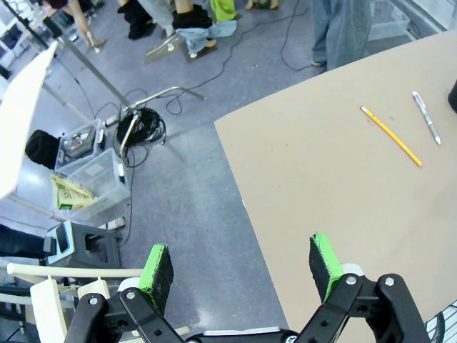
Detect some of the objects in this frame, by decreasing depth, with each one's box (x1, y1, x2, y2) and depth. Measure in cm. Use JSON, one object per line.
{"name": "metal stand", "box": [145, 34, 181, 64], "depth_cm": 230.7}
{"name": "clear plastic bin", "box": [54, 119, 105, 176], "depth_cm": 203.0}
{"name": "black bag", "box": [25, 130, 60, 170], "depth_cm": 187.9}
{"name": "clear plastic bin", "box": [68, 148, 130, 221], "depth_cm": 187.7}
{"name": "coiled black cable", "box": [116, 108, 166, 149], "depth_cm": 187.3}
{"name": "metal stand", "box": [42, 82, 91, 124], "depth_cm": 185.4}
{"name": "metal stand", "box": [120, 111, 140, 159], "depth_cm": 180.6}
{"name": "clear plastic bin", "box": [368, 0, 410, 41], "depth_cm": 162.2}
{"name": "metal stand", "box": [8, 193, 68, 222], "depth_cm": 129.1}
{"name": "metal stand", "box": [44, 18, 129, 106], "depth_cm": 121.6}
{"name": "gray step stool", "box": [44, 221, 121, 269], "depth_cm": 117.3}
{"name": "silver pen", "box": [412, 91, 441, 144], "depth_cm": 47.2}

